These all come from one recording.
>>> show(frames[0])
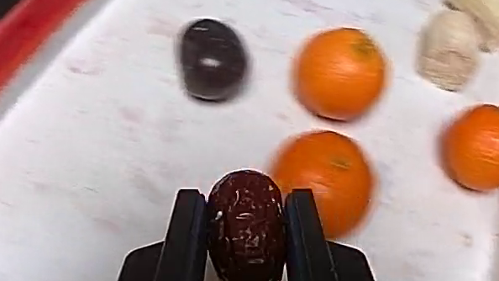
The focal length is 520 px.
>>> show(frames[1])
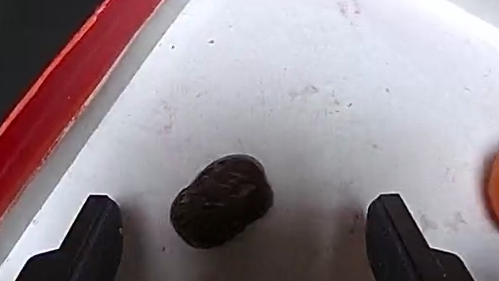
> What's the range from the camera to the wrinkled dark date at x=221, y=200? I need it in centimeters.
The z-distance from the camera to the wrinkled dark date at x=221, y=200 is 12.2 centimetres.
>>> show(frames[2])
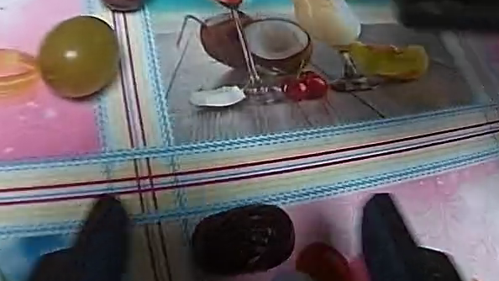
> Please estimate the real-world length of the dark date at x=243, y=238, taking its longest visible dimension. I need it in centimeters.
The true length of the dark date at x=243, y=238, not its pixel size, is 2.8 centimetres.
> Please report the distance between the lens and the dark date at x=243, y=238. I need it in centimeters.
The depth at the dark date at x=243, y=238 is 13.0 centimetres.
